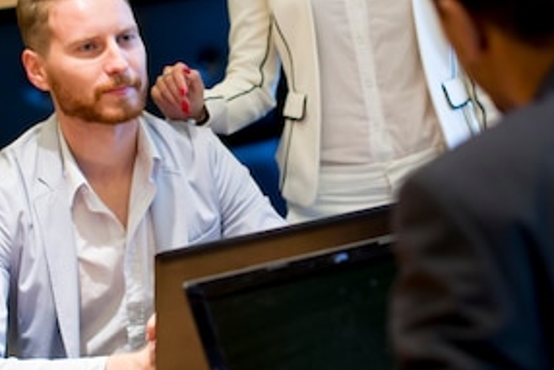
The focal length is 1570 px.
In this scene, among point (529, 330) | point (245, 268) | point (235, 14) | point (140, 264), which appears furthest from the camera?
point (235, 14)

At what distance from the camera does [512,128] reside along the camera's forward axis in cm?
105

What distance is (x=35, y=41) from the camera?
265cm

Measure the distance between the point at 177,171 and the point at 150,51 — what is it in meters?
0.92

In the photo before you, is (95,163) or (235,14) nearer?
(95,163)

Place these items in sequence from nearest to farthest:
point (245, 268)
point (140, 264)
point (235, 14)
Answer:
point (245, 268) → point (140, 264) → point (235, 14)

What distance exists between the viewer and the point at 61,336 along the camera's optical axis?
256 cm

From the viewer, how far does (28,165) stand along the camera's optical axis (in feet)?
8.49

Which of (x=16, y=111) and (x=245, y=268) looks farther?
(x=16, y=111)

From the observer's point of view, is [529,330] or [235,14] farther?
[235,14]

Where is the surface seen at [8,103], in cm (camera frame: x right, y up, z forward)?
(-59, 18, 342)

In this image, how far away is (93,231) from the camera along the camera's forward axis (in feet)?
8.46

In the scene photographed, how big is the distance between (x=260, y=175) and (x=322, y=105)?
699mm

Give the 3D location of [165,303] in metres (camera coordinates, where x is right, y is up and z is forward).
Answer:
(-0.13, -0.14, 1.84)

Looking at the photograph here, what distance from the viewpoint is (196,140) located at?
109 inches

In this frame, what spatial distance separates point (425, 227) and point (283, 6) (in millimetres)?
1977

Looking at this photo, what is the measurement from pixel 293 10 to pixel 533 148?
1956 millimetres

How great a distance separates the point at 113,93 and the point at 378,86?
0.59 metres

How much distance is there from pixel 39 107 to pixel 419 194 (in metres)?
2.50

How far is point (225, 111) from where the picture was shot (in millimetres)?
2987

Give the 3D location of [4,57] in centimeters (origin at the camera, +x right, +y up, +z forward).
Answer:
(-60, 28, 343)

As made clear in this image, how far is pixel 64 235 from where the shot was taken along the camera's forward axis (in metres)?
2.55

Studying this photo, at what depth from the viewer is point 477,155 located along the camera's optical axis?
1.04m
